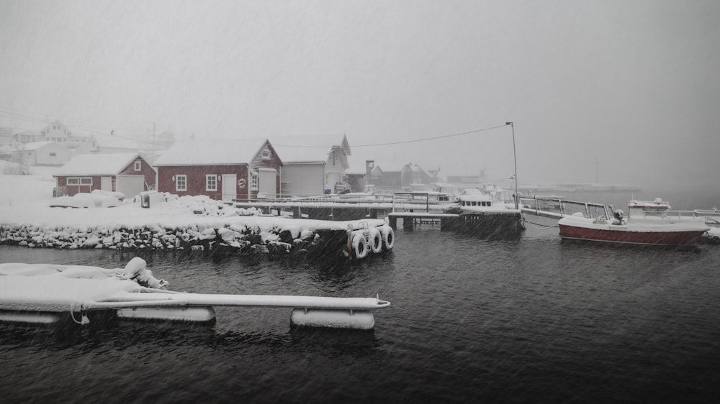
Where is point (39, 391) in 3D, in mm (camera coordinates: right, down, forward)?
(-6167, 3656, 8188)

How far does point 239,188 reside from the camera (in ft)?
118

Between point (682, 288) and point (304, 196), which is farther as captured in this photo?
point (304, 196)

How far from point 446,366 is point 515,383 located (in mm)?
1436

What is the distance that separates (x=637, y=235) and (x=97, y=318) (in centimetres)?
2749

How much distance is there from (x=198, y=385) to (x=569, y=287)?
1321 cm

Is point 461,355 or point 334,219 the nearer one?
point 461,355

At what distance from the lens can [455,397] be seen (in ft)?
26.1

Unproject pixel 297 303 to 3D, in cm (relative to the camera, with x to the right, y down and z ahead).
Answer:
(-170, 275, 1148)

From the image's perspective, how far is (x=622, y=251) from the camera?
23.3 metres

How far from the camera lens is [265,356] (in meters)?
9.76

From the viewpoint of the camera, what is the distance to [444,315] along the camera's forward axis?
40.8ft

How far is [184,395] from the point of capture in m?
8.02

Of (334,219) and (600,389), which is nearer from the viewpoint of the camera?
(600,389)

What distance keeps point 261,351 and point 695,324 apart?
11.7 metres

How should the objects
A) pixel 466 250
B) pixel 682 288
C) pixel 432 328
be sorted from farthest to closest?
pixel 466 250
pixel 682 288
pixel 432 328

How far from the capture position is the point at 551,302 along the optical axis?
1378cm

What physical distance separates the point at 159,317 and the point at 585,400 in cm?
1056

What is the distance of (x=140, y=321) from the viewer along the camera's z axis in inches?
471

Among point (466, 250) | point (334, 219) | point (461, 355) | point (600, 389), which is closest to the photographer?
point (600, 389)

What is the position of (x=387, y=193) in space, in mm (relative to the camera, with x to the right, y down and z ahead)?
(3419, -1049, 53812)

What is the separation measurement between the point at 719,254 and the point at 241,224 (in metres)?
25.8

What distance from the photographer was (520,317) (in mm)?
12281
